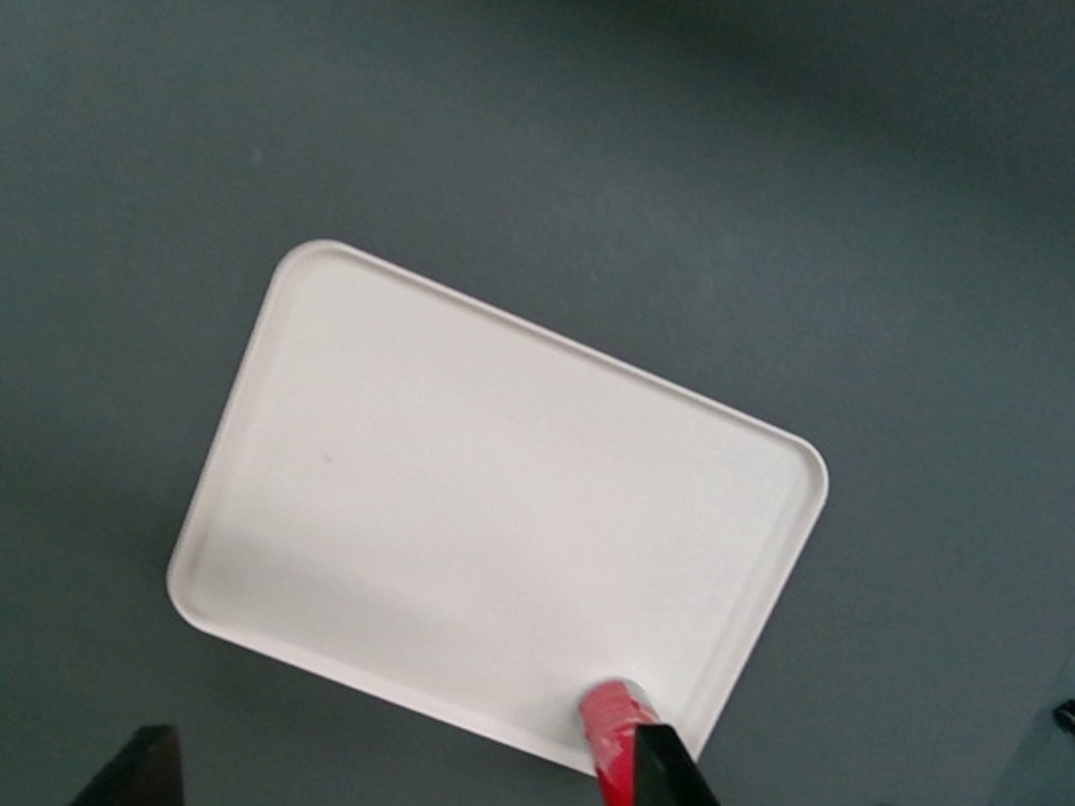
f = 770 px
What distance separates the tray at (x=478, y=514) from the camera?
About 49.6 cm.

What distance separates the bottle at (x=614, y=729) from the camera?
About 45.5 cm.

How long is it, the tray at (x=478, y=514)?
About 38.0 cm.

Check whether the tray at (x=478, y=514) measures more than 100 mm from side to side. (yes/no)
Yes.

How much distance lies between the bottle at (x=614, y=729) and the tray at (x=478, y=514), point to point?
About 15.4 cm.

